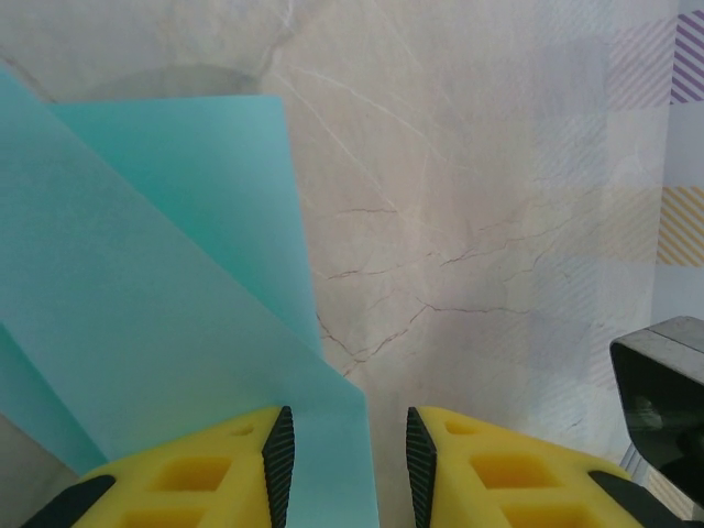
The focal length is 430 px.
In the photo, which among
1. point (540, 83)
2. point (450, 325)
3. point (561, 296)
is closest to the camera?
point (450, 325)

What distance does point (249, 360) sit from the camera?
0.086 meters

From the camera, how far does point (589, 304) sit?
28.4cm

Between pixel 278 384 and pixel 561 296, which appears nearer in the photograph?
pixel 278 384

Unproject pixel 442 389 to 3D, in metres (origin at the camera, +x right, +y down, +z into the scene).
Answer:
(0.036, 0.047, 0.162)

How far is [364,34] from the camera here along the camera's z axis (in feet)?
0.371

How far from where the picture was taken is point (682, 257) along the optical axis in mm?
480

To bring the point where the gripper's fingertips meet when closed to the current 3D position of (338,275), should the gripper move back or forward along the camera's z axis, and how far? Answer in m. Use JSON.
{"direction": "forward", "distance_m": 0.023}

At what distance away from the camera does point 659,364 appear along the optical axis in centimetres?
11.2

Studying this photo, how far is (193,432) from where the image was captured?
79 millimetres

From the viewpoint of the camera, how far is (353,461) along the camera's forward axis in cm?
11.4

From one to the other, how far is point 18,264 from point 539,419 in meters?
0.254

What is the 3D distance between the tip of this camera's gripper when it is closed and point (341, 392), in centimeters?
1.5

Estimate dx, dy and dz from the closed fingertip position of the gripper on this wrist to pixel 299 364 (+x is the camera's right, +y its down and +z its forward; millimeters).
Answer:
(-11, -13, 3)

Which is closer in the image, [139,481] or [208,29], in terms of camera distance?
[139,481]

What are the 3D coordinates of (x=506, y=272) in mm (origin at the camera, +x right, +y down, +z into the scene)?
(71, 3, 189)

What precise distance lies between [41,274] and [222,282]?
2.8cm

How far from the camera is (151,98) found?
0.254ft

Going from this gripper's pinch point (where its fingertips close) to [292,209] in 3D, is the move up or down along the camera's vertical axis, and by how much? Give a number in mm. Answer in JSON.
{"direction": "up", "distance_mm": 47}

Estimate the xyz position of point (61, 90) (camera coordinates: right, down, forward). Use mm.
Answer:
(-45, -28, 68)

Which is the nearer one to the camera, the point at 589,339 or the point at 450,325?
the point at 450,325

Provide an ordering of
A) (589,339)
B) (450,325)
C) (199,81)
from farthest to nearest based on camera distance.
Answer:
(589,339) > (450,325) > (199,81)

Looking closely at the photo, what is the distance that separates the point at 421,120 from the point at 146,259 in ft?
0.317

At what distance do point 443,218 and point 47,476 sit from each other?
125 mm

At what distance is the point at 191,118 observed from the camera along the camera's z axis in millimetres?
74

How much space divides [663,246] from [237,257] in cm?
56.0

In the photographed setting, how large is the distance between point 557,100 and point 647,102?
197mm
